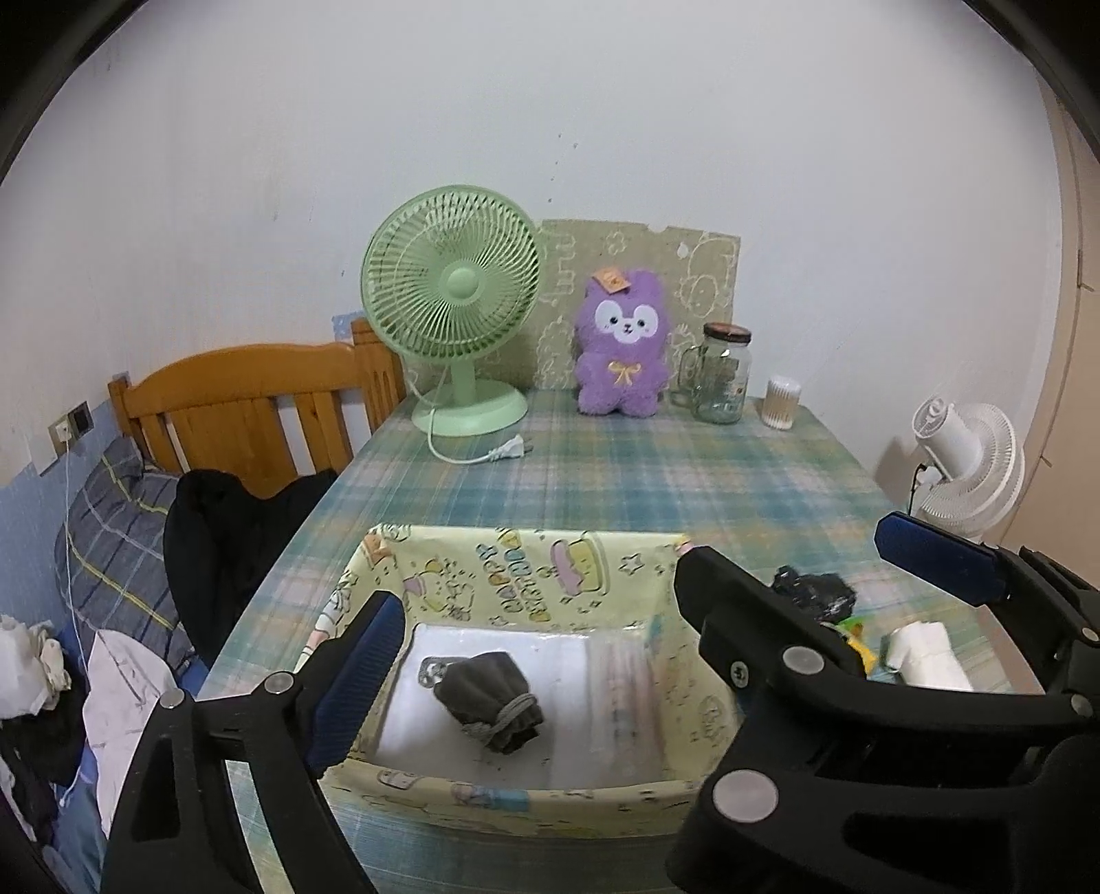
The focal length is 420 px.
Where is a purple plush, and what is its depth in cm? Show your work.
Pixel: (621, 344)
Edge pixels: (573, 340), (667, 343)
Size in pixels = sqrt((667 - 573)^2 + (343 - 340)^2) = 94 px
Real size: about 13.6 cm
Distance = focal length * real size / size in pixels = 420 * 13.6 / 94 = 60.8 cm
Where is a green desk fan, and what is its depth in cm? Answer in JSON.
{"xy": [454, 301], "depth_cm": 42.0}
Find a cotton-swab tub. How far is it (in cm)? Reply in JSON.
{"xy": [781, 401], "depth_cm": 56.3}
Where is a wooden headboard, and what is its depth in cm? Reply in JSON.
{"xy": [254, 404], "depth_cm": 69.1}
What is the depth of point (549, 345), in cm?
66.0
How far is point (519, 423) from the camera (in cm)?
58.3
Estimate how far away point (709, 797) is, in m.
0.035
